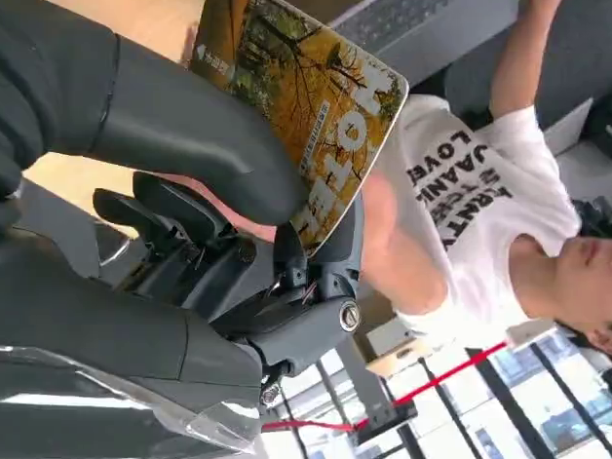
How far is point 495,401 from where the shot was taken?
3.91 m

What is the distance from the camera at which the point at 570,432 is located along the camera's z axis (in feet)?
11.88

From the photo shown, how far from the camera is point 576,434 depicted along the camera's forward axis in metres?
3.60

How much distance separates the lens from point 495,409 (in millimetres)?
3889

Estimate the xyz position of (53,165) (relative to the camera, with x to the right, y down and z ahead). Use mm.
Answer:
(-306, -78, 511)

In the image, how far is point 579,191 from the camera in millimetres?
2626

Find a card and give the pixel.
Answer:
(306, 104)

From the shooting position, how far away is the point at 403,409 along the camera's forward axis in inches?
119.06

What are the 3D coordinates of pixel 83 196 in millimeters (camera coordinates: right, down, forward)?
(-299, -44, 567)

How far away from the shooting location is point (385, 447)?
13.649 ft

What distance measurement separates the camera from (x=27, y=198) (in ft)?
4.03
